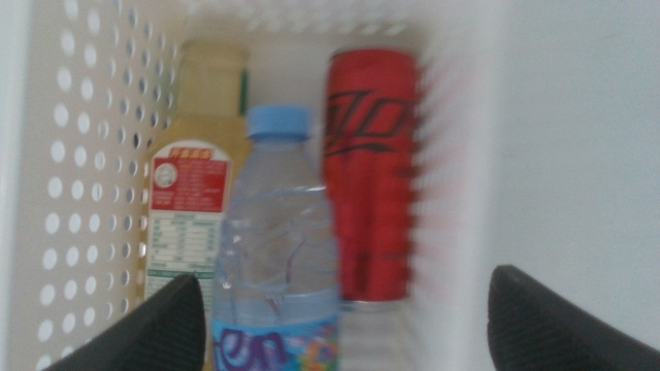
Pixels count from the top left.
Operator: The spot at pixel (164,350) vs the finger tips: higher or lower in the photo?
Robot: lower
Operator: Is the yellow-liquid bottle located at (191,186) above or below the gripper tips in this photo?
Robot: above
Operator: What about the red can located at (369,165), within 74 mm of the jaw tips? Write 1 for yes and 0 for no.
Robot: 0
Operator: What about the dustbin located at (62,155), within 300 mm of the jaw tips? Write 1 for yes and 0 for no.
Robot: 1
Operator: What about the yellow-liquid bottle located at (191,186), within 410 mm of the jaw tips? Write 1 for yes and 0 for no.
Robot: 1
